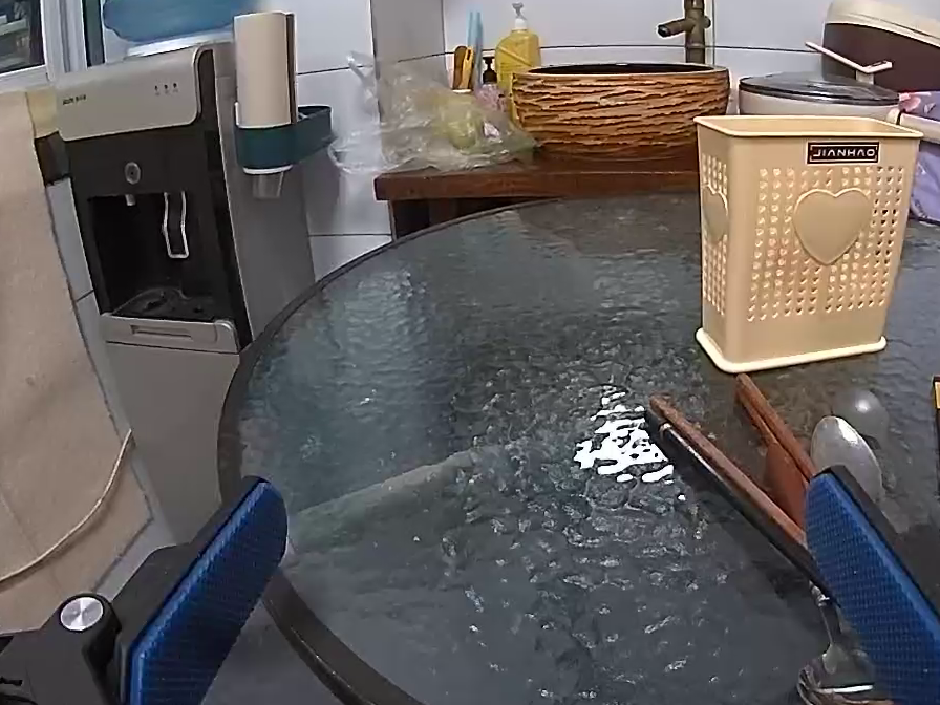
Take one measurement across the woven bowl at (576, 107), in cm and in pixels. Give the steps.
Actual size ~ 36.1 cm
Edges: (513, 109), (725, 109)
Size in pixels = 725 - 513 = 212 px
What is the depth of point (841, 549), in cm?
9.3
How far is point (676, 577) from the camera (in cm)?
25.3
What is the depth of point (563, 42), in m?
1.341
